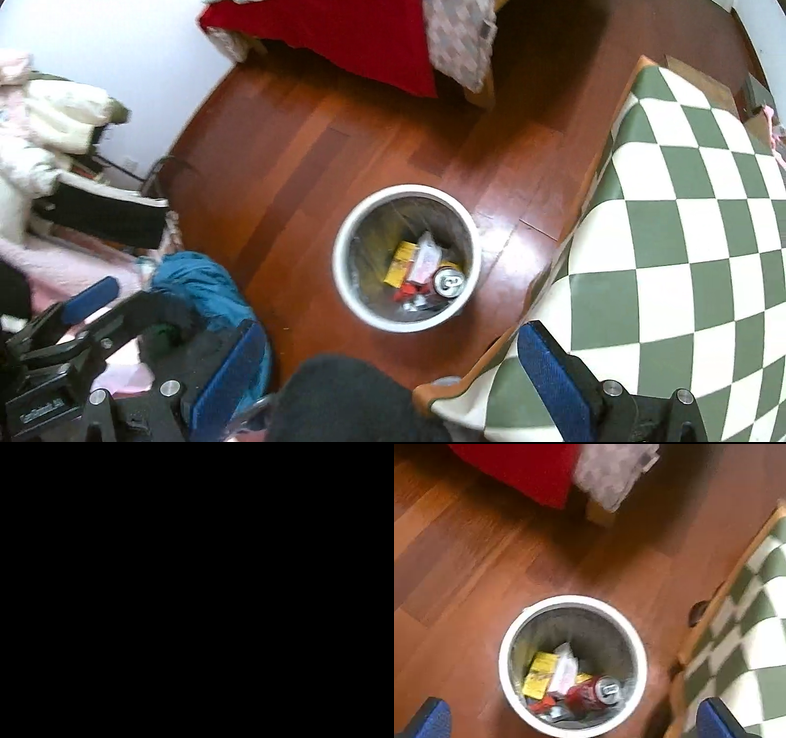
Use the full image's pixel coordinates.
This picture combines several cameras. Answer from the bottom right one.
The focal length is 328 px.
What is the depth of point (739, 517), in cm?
114.6
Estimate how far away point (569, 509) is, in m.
1.031
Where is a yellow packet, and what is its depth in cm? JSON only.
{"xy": [540, 672], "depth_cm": 66.8}
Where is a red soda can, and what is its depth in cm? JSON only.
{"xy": [594, 692], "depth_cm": 56.3}
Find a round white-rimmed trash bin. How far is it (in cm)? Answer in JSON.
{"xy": [511, 672], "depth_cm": 51.8}
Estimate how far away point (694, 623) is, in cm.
87.3
